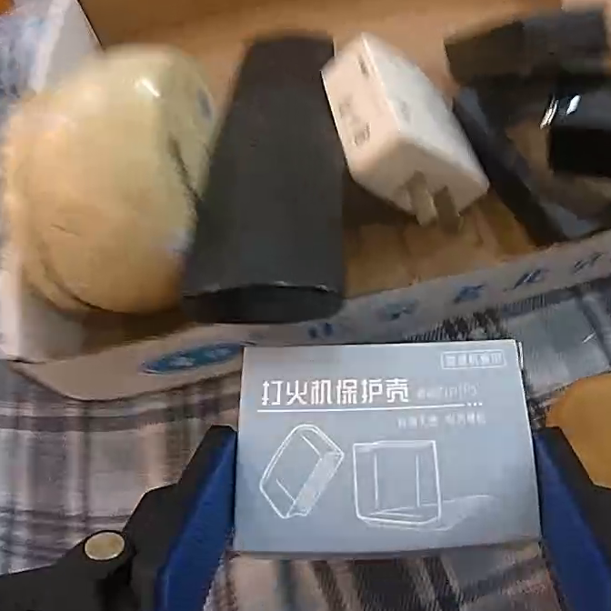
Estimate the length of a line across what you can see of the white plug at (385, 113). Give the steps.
Real size: about 6.5 cm
Endpoints: (348, 43), (443, 221)
Size in pixels = sqrt((443 - 348)^2 + (221 - 43)^2) = 202 px
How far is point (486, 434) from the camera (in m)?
0.12
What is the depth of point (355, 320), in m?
0.14
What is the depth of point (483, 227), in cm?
18.1
